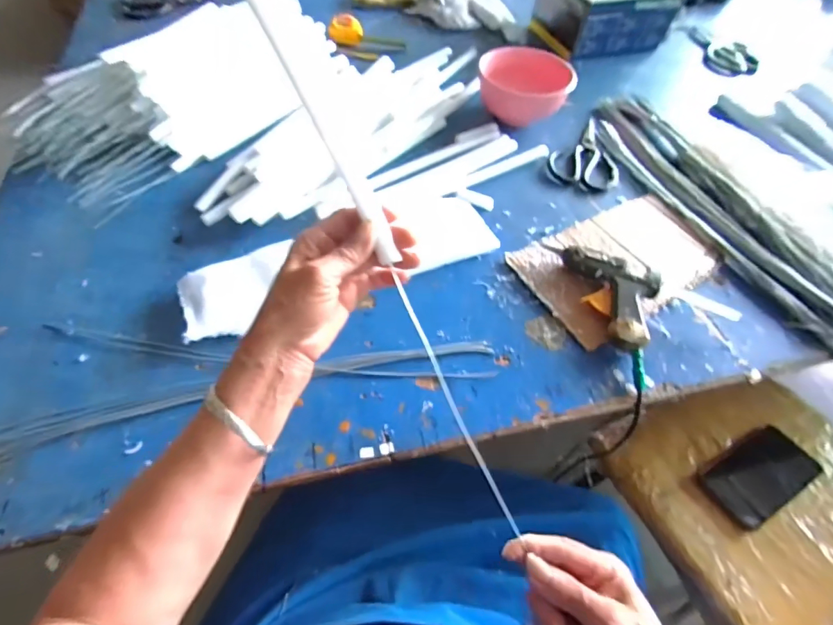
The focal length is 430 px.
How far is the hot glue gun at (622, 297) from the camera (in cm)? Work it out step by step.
Edges: (569, 246), (645, 346)
Actual size across the line of sight ~ 14.6 cm
Size in pixels = sqrt((645 - 569)**2 + (346 - 246)**2) = 126 px
Depth = focal length * actual size / size in pixels = 430 * 14.6 / 126 = 49.8 cm
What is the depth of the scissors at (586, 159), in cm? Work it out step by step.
Edges: (545, 170), (597, 123)
Actual size across the line of sight ~ 11.0 cm
Size in pixels = sqrt((597 - 545)**2 + (170 - 123)**2) = 70 px
Depth = focal length * actual size / size in pixels = 430 * 11.0 / 70 = 67.6 cm
